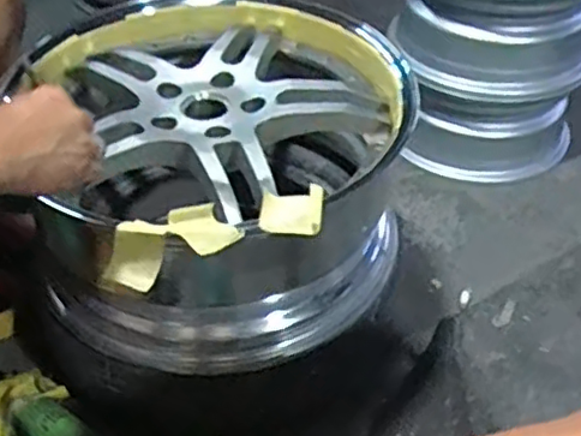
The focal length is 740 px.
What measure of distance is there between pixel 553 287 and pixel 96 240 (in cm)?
68.2

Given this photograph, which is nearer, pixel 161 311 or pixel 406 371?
pixel 161 311

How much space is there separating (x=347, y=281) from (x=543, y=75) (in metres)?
0.62

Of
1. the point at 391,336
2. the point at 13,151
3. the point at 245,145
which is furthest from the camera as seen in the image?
the point at 391,336

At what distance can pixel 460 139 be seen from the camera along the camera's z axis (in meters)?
1.30

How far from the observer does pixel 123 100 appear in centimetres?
89.5

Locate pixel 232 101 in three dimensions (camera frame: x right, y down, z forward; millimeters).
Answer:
(-70, -139, 888)

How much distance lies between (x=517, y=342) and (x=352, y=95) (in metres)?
0.44

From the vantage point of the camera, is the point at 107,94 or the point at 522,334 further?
the point at 522,334

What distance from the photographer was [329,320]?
2.888 ft

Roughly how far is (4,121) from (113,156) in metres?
0.22

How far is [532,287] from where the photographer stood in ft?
3.73

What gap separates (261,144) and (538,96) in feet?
2.19

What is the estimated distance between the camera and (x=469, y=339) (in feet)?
3.45

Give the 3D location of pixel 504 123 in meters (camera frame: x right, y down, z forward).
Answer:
(0.371, -0.164, 1.309)

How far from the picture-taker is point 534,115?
1323 millimetres

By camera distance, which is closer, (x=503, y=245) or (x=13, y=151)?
(x=13, y=151)

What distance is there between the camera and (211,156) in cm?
79.3

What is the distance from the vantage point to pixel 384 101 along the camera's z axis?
36.35 inches

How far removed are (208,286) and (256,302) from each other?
0.06 meters

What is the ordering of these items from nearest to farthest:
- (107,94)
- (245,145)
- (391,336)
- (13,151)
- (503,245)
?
(13,151)
(245,145)
(107,94)
(391,336)
(503,245)

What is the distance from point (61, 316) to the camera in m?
0.91

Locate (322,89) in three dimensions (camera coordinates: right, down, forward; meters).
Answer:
(0.037, -0.152, 0.888)
